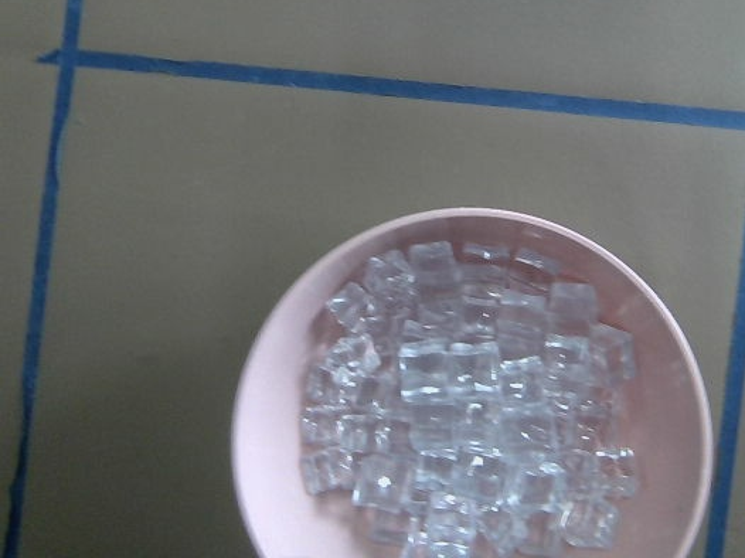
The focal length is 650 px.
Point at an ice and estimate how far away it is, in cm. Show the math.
Location: (329, 466)
Endpoints: (302, 474), (352, 466)
Size in the image = √((352 − 302)² + (474 − 466)²) = 51 px
Actual size ≈ 2.5 cm
Depth = focal length × actual size / size in the image = 650 × 2.5 / 51 = 31.9 cm
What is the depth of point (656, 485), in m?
0.305
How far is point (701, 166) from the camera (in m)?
0.365
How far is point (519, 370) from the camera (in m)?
0.320
